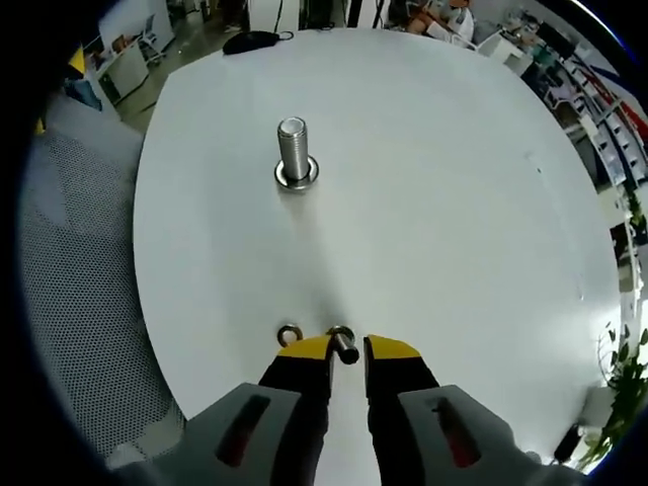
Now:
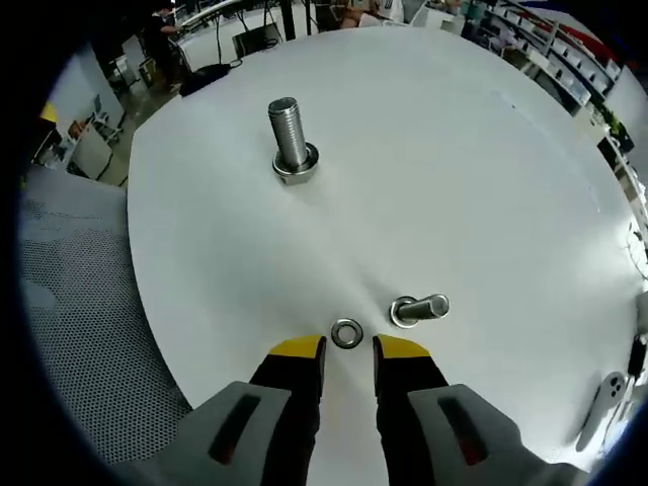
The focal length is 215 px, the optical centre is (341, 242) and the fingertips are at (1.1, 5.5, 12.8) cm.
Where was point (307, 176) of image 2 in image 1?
[304, 190]
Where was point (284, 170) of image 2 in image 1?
[283, 181]
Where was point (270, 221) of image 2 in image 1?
[261, 222]
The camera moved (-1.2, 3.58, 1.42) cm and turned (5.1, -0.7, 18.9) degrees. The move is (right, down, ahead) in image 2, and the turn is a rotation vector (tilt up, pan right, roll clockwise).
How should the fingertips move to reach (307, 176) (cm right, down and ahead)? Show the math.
Match in image 1: (304, 190)
Lens distortion: small
With the camera's turn undone = (304, 190) rotated by (-5.1, 0.7, -18.9) degrees = (296, 224)
Disparity in y = 224 - 176 = 48 px
Pixels from centre = 224 - 242 = -18 px
Depth = (focal length · move down - pixels from centre · move ahead) / disparity = (215 · 3.58 - (-18) · 1.42) / 48 = (769.7 - (-25.56)) / 48 = 795.26 / 48 = 16.6 cm
Right of the camera ≈ -2.7 cm
Down from the camera ≈ -5.3 cm
From the fingertips = (right, down, depth) - fingertips = (-2.7, -5.3, 16.6) - (1.1, 5.5, 12.8) = (-3.8, -10.8, 3.8) cm
If I closed now, would that point be between the fingertips? no
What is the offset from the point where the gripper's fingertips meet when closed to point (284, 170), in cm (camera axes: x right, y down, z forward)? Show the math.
Match in image 1: (283, 181)
Lens distortion: small
With the camera's turn undone = (283, 181) rotated by (-5.1, 0.7, -18.9) degrees = (274, 222)
Disparity in y = 222 - 170 = 52 px
Pixels from centre = 222 - 242 = -20 px
Depth = (focal length · move down - pixels from centre · move ahead) / disparity = (215 · 3.58 - (-20) · 1.42) / 52 = (769.7 - (-28.4)) / 52 = 798.1 / 52 = 15.3 cm
Right of the camera ≈ -4.3 cm
Down from the camera ≈ -5.5 cm
From the fingertips = (right, down, depth) - fingertips = (-4.3, -5.5, 15.3) - (1.1, 5.5, 12.8) = (-5.4, -11.0, 2.5) cm
If I closed now, would that point be between the fingertips? no
